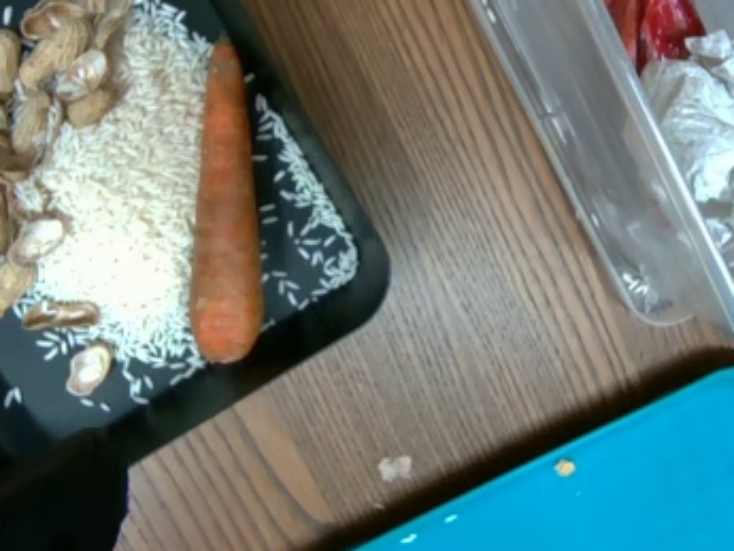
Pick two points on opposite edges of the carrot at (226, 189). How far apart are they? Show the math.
Physical size ≈ 12.5 cm
Edges: (226, 41), (226, 360)
Size in pixels = 360 − 41 = 319 px
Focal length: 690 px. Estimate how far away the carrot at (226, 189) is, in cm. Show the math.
Distance = focal length × physical size ÷ size in pixels = 690 × 12.5 ÷ 319 = 27.0 cm
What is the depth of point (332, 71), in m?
0.29
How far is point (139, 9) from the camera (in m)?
0.27
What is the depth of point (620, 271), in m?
0.33
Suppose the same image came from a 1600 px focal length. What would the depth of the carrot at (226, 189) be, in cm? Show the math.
Distance = focal length × physical size ÷ size in pixels = 1600 × 12.5 ÷ 319 = 62.7 cm
